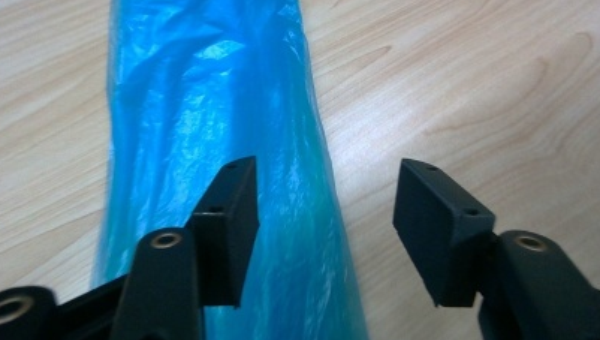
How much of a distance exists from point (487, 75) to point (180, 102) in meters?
0.178

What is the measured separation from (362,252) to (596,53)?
0.645 feet

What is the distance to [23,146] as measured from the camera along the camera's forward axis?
0.542ft

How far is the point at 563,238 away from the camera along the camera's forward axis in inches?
6.01

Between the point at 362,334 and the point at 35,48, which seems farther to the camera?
the point at 35,48

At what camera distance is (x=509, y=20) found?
0.696 ft

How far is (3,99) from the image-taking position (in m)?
0.176

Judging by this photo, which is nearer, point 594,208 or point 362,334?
point 362,334

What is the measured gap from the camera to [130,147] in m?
0.165

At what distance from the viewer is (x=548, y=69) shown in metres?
0.195

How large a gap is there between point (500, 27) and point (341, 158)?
0.470 feet

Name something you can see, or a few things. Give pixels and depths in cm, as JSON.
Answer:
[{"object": "bag", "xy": [220, 107], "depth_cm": 17.7}]

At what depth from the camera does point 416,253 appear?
0.093 meters

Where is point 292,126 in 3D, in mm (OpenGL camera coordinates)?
(-4, 23, -173)

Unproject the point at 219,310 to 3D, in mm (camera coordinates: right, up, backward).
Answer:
(-34, -59, -136)

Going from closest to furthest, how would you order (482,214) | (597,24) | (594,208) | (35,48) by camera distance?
1. (482,214)
2. (594,208)
3. (35,48)
4. (597,24)

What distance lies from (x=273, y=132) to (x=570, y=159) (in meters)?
0.157

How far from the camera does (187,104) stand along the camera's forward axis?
0.580 ft
